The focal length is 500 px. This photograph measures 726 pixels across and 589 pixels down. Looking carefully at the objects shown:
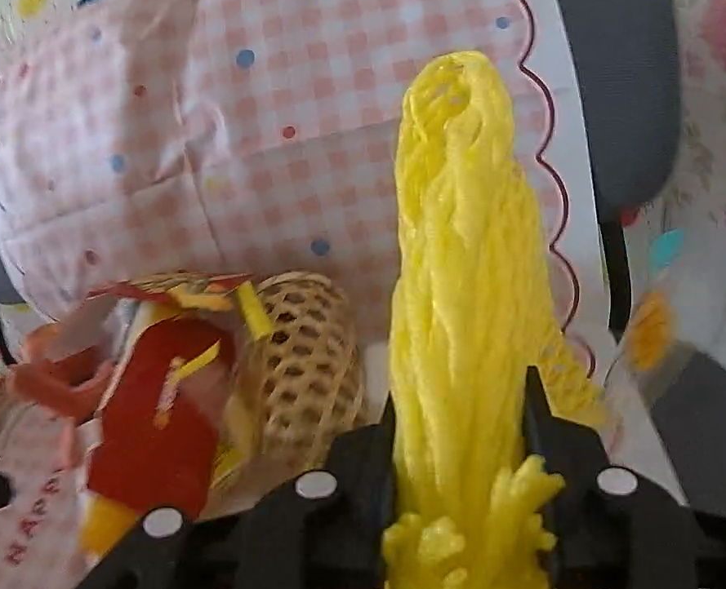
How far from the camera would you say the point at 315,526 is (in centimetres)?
7.6

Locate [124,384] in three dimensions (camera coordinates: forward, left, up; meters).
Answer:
(0.282, 0.148, -0.055)

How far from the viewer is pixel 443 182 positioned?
0.106 meters

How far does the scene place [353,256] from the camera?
39.9cm

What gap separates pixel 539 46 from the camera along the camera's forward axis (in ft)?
1.039

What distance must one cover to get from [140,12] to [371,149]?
23.6 centimetres

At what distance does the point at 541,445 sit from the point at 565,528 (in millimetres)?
18

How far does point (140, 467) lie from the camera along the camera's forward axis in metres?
0.259

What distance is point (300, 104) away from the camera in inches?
13.97

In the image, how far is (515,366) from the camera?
0.311 feet

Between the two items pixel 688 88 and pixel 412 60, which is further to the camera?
pixel 688 88

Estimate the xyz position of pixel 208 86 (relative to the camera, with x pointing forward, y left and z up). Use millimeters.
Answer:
(357, 126, 157)

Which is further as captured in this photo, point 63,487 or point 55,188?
point 55,188

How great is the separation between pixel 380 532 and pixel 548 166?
0.329 m

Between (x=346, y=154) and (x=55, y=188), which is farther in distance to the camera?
(x=55, y=188)

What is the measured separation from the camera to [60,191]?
15.75 inches

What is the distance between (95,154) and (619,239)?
0.445 m

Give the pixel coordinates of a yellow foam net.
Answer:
[462,290]
